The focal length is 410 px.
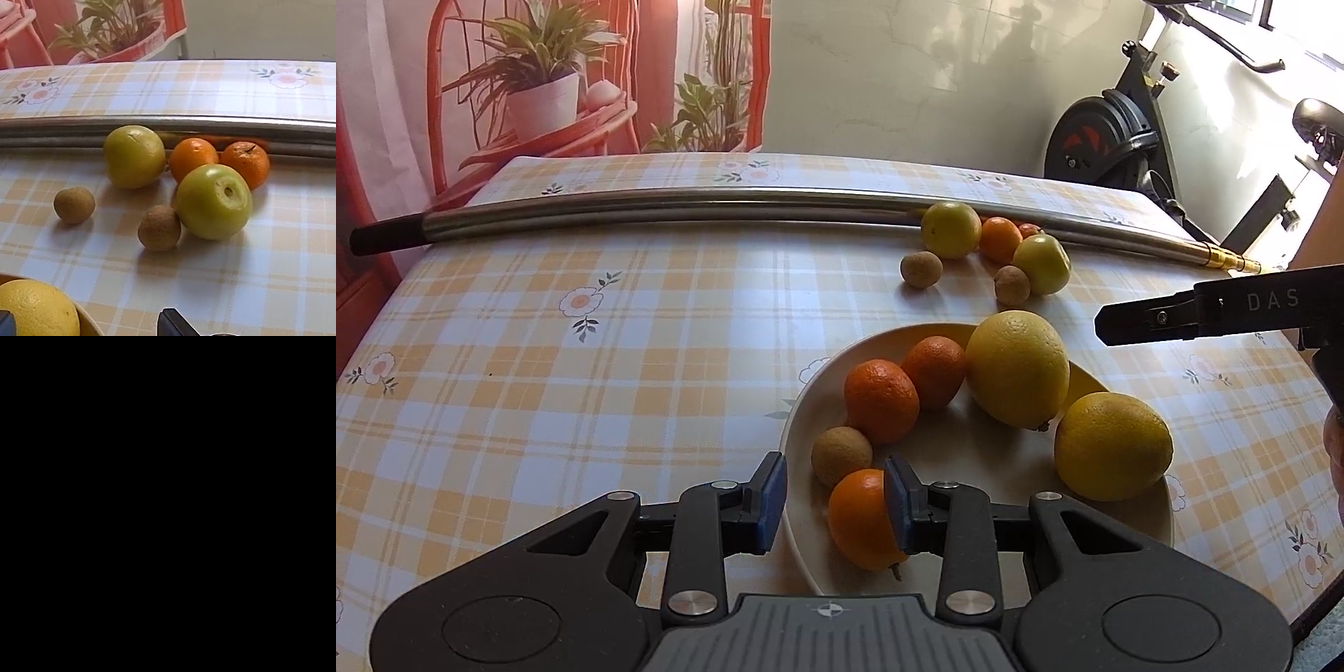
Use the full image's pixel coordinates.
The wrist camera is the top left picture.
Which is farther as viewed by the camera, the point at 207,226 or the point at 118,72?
the point at 118,72

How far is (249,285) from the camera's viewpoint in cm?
24.2

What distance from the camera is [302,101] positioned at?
15.06 inches

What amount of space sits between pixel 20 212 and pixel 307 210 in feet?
0.704

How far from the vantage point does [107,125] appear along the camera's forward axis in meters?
0.344

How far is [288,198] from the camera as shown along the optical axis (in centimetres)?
29.2

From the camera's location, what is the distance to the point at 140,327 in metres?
0.230

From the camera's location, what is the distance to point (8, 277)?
0.231 metres

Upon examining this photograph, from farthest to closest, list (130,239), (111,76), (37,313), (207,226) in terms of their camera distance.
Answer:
1. (111,76)
2. (130,239)
3. (207,226)
4. (37,313)

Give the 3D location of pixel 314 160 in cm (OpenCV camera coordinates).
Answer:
(11.5, -0.8, 31.6)

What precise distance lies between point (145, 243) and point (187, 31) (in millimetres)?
1267

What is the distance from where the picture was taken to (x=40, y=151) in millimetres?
373

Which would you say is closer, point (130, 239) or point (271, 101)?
point (130, 239)

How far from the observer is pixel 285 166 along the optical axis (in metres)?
0.317

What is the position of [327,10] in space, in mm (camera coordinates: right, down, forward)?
(550, -531, 1278)

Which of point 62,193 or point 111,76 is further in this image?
point 111,76

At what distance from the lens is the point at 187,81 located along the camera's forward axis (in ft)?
1.431

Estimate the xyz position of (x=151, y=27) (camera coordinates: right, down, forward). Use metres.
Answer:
(-0.035, -0.396, 1.150)

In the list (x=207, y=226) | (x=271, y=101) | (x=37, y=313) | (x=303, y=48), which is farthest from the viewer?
(x=303, y=48)

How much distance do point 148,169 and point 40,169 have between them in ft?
0.364

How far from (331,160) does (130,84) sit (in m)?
0.227

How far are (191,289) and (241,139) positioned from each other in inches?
4.96

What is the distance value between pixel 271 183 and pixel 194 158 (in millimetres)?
62
